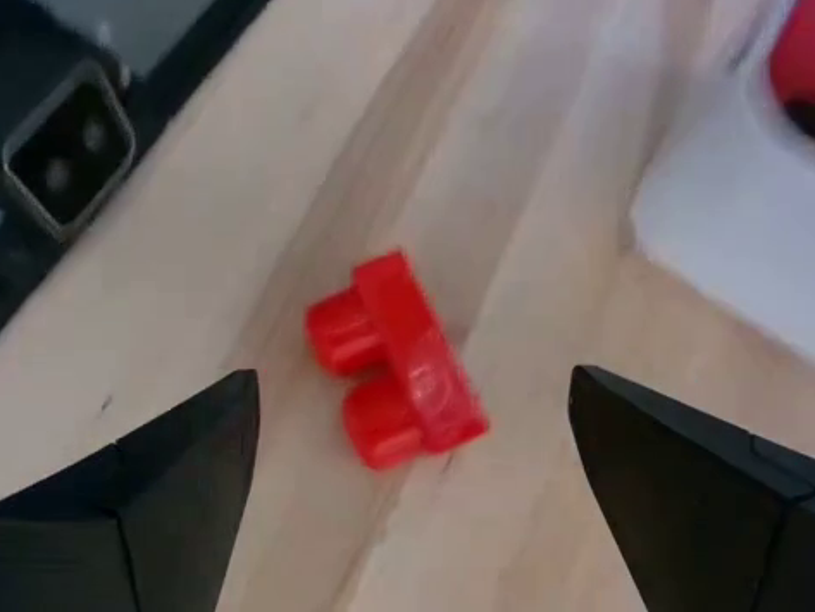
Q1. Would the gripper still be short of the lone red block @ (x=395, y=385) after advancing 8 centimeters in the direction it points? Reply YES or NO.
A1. NO

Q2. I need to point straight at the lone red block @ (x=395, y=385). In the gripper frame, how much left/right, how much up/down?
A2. left: 0.5 centimeters, then down: 2.7 centimeters

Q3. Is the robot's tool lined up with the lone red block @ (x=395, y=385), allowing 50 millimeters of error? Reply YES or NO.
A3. YES

